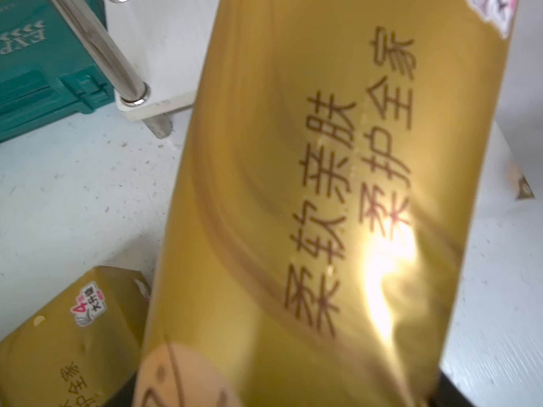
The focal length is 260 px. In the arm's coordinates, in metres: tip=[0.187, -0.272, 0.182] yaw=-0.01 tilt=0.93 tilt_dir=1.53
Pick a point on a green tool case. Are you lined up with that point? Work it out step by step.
Green tool case: at (5, 72)
Going straight down, the gripper lands at: (282, 315)
Error right in the image ≈ -0.316 m
Error up in the image ≈ 0.230 m
Image right, in the arm's axes = (cos(yaw), sin(yaw)) = (cos(-0.01), sin(-0.01)) = (1.000, -0.010)
Image up, in the arm's axes = (-sin(yaw), cos(yaw)) = (0.010, 1.000)
Move = error right × image right + error up × image up = -0.316 × (1.000, -0.010) + 0.230 × (0.010, 1.000) = (-0.314, 0.233) m
Target = tip + move = (0.187, -0.272) + (-0.314, 0.233) = (-0.127, -0.039) m
Distance to move = √((-0.314)² + 0.233²) = 0.391 m
Lined up (within 0.02 m)? 0.391 ≥ 0.02, so no
